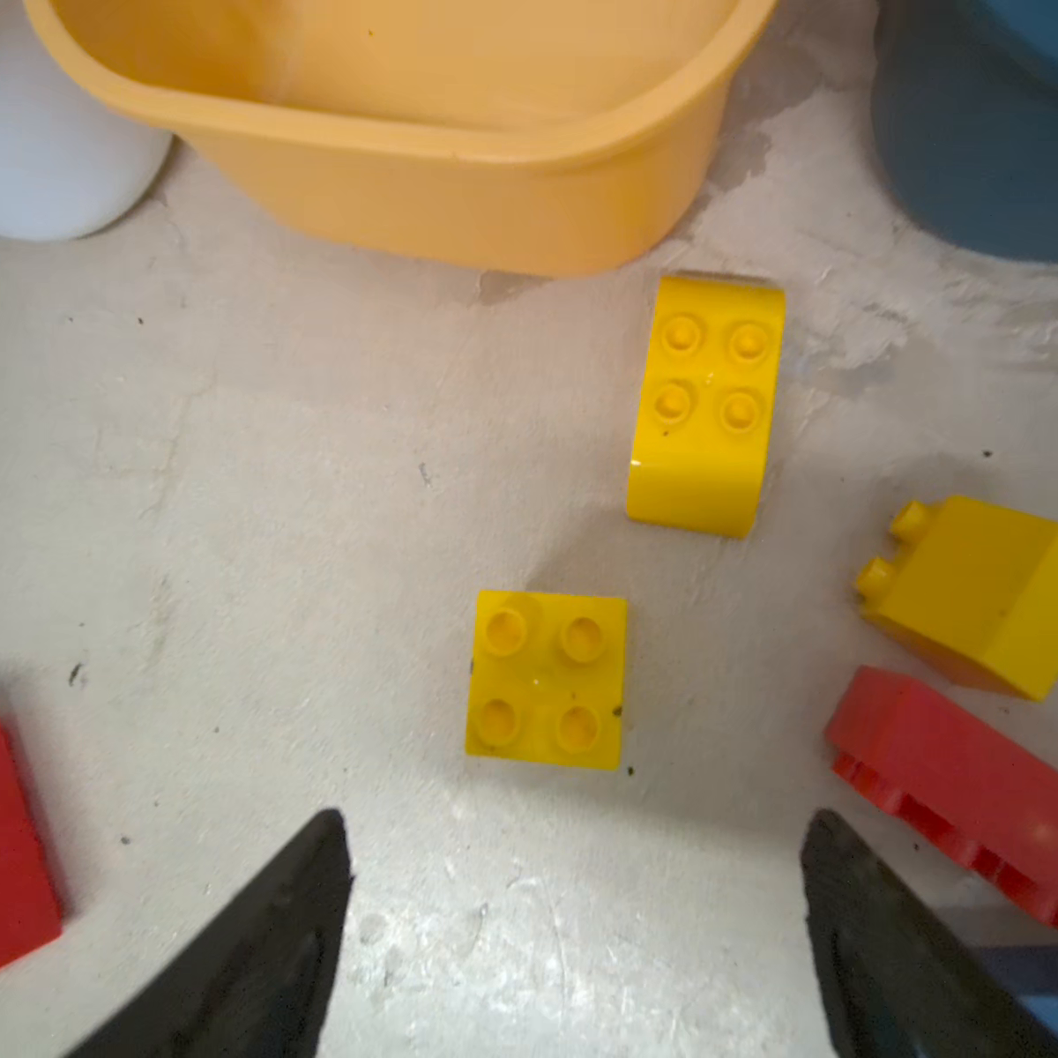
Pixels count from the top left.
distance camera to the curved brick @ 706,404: 6 inches.
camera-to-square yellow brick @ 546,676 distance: 5 inches.
